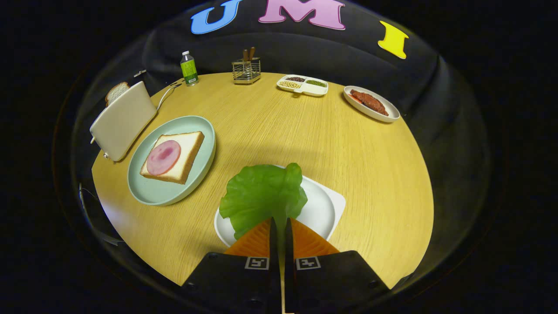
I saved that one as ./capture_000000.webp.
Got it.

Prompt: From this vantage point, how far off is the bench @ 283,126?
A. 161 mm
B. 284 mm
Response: B. 284 mm

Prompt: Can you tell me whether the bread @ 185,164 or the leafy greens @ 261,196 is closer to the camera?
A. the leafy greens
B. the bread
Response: A. the leafy greens

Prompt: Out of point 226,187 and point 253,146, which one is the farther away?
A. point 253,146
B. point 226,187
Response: A. point 253,146

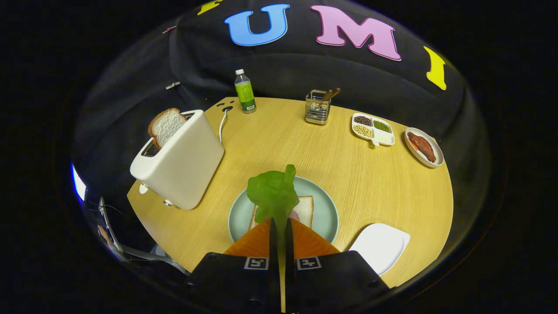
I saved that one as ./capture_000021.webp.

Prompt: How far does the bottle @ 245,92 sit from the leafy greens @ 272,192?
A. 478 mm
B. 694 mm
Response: A. 478 mm

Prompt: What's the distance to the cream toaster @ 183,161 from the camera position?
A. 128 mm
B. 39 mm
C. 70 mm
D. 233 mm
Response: D. 233 mm

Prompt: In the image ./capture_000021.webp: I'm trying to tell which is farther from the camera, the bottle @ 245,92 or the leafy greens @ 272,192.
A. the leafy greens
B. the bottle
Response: B. the bottle

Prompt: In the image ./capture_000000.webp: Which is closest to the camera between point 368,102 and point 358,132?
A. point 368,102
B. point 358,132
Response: B. point 358,132

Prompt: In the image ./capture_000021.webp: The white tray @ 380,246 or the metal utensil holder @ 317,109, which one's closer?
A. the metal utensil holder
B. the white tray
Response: B. the white tray

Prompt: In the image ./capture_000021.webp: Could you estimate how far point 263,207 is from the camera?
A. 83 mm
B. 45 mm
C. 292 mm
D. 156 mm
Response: D. 156 mm

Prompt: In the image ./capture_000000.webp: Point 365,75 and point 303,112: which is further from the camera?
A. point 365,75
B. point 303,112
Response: A. point 365,75

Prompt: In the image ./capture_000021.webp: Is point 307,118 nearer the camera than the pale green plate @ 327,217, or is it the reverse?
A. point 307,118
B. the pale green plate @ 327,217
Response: B. the pale green plate @ 327,217

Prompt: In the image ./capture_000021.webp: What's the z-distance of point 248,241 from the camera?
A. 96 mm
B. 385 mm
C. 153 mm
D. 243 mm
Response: A. 96 mm

